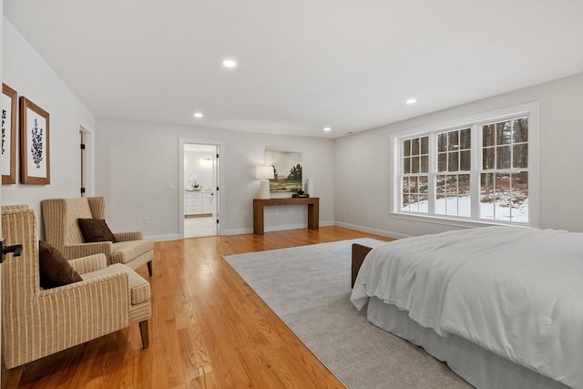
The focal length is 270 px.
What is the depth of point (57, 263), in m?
1.611
